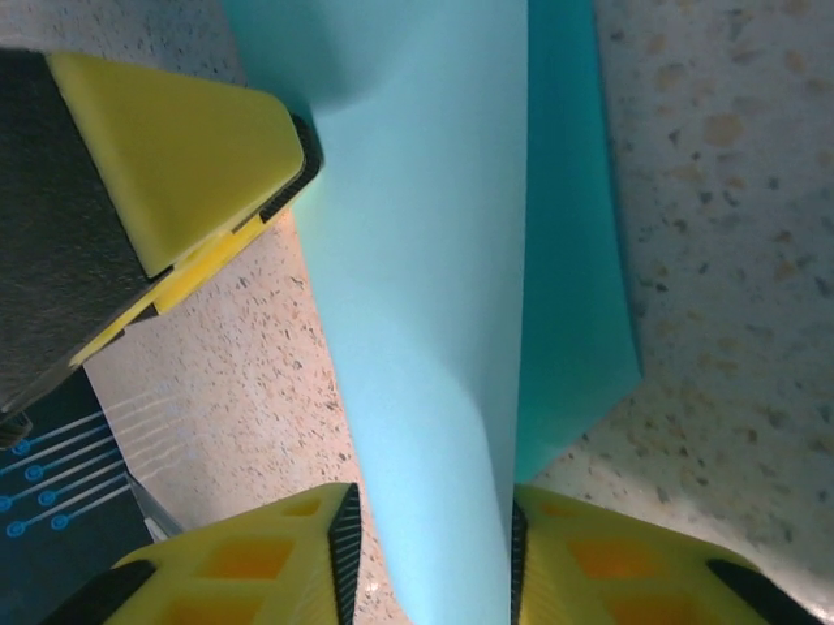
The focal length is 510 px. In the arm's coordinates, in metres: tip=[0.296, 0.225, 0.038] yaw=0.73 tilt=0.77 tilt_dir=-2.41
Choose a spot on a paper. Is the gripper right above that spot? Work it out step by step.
Paper: pixel (412, 87)
Where the gripper would land: (522, 430)
Gap right in the image ≈ -0.031 m
Gap up in the image ≈ 0.068 m
Image right, in the arm's axes = (cos(yaw), sin(yaw)) = (cos(0.73), sin(0.73)) = (0.745, 0.667)
Image up, in the arm's axes = (-sin(yaw), cos(yaw)) = (-0.667, 0.745)
Move = gap right * image right + gap up * image up = -0.031 * (0.745, 0.667) + 0.068 * (-0.667, 0.745) = (-0.068, 0.030) m
Goal = tip + move = (0.296, 0.225) + (-0.068, 0.030) = (0.228, 0.255) m
Distance to move = sqrt((-0.068)^2 + 0.030^2) = 0.074 m
Lined up (within 0.02 m)? 0.074 >= 0.02, so no
